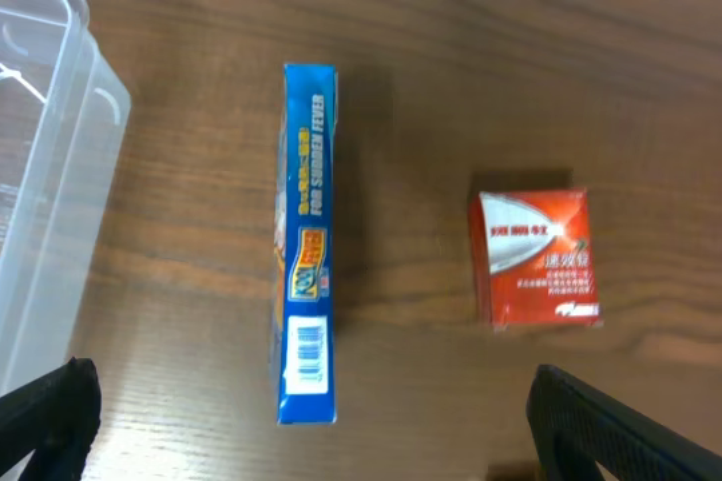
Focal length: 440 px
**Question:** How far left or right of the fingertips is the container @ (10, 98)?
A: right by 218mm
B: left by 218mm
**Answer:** B

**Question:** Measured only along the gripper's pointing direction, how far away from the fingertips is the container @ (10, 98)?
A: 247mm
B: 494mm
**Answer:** A

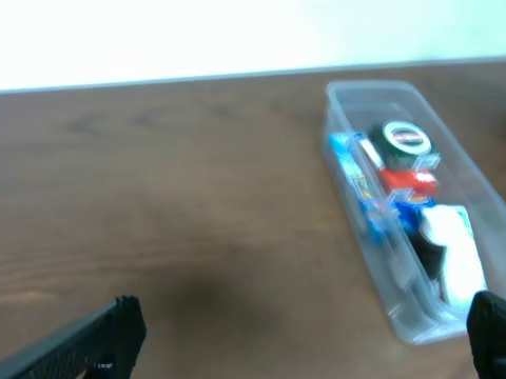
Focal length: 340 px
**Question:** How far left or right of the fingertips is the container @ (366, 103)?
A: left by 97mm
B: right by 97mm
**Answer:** B

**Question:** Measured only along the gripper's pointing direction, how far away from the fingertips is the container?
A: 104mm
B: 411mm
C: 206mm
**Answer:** B

